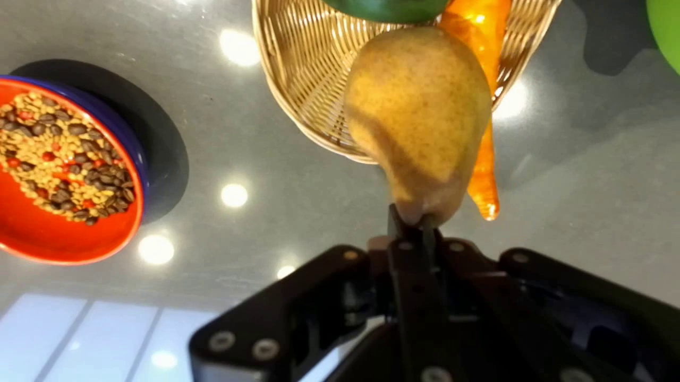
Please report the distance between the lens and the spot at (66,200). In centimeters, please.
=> About 30.8 cm from the camera.
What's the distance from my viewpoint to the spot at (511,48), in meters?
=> 0.217 m.
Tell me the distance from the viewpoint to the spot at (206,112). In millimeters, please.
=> Depth: 291 mm.
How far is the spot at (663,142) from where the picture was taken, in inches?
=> Roughly 12.5 in.
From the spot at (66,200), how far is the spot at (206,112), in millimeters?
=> It's about 135 mm.
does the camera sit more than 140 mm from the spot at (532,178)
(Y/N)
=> Y
